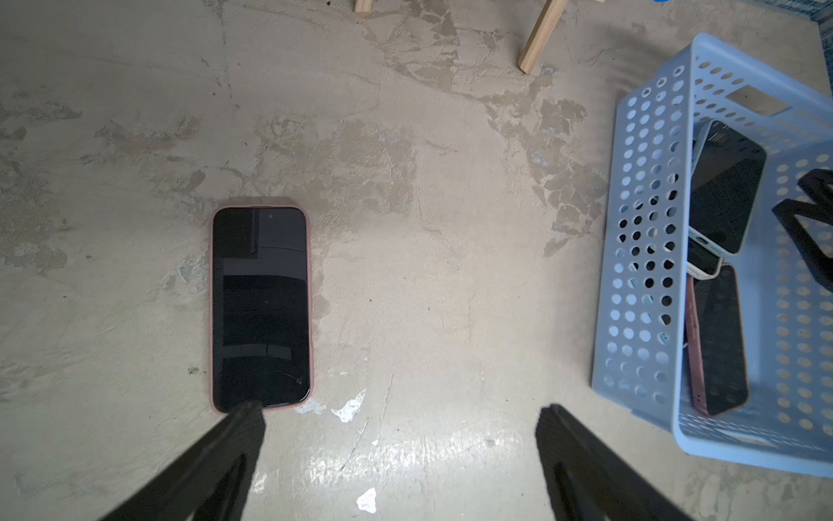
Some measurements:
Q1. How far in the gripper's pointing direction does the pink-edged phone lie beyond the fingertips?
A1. 12.1 cm

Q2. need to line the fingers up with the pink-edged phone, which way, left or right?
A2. Left

